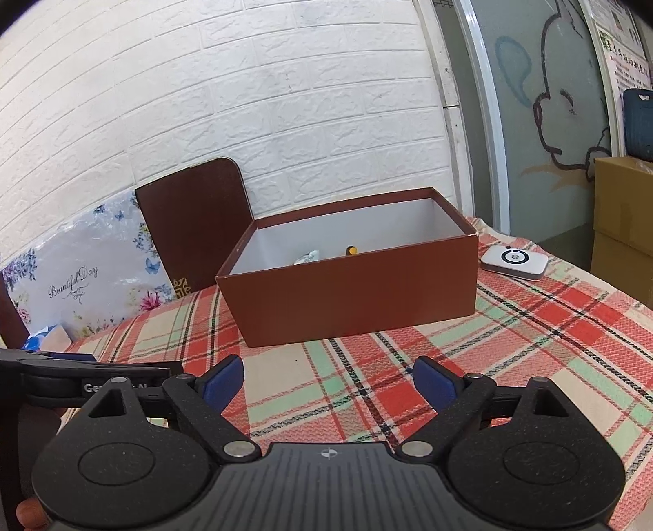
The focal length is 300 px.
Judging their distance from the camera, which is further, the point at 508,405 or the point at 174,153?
the point at 174,153

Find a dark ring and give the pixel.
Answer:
[515, 257]

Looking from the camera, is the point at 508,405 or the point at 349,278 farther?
the point at 349,278

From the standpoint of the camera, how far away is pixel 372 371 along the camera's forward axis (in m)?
0.287

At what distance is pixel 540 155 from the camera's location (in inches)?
26.69

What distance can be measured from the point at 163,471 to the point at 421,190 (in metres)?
0.456

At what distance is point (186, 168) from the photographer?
493mm

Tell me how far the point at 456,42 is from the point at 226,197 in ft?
2.168

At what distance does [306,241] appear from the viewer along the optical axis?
0.474 m

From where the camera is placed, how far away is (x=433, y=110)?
23.06 inches

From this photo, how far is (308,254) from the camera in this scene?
456mm

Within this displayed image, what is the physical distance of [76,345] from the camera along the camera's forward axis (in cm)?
48.8

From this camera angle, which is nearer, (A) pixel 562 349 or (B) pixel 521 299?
(A) pixel 562 349

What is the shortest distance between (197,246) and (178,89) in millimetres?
324

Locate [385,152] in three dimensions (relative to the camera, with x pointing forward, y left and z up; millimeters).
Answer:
(600, -117, 289)

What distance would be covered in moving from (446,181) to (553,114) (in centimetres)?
50.3

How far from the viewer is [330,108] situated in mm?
537

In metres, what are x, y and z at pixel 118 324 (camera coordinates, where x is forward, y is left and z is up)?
(0.553, 0.475, -0.082)
